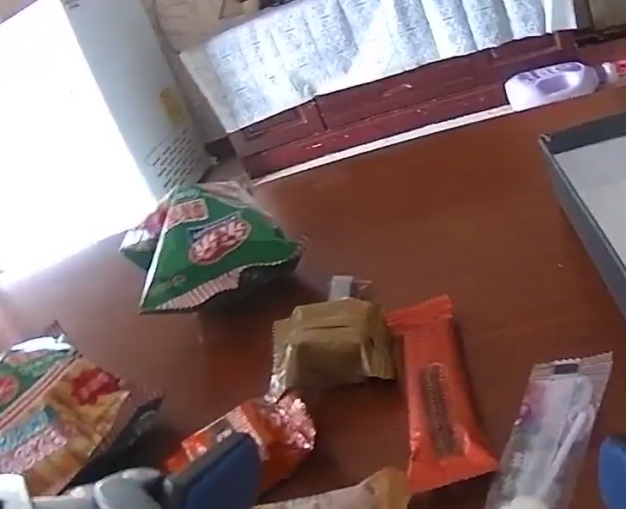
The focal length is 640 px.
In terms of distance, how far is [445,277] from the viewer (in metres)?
0.349

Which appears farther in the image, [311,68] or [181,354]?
[311,68]

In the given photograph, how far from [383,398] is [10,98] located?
2038 mm

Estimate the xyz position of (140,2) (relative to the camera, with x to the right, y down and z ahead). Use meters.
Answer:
(-0.721, -0.999, 2.367)

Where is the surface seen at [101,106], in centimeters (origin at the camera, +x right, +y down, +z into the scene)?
(-72.3, -49.6, 203.9)

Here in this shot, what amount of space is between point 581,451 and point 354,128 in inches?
73.55

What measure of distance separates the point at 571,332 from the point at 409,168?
25.5cm

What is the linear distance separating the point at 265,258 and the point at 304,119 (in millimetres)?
1704

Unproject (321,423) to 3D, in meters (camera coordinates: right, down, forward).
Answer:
(0.002, 0.075, 0.282)

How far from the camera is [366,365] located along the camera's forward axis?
289 mm

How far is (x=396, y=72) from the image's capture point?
1882mm

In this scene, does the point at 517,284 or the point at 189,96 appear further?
the point at 189,96

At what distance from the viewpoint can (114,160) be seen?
206.3 centimetres

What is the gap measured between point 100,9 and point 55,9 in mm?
294

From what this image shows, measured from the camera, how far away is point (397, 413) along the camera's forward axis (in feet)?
0.883

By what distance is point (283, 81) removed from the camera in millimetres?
1978

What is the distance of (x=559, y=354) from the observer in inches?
10.34

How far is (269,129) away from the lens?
2.086 meters

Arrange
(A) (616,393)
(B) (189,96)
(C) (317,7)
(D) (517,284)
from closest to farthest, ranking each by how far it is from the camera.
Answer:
1. (A) (616,393)
2. (D) (517,284)
3. (C) (317,7)
4. (B) (189,96)

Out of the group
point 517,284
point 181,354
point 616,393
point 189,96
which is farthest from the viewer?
point 189,96

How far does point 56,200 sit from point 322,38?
1.042 meters

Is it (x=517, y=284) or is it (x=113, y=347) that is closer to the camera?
(x=517, y=284)

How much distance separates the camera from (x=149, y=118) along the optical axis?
7.698ft
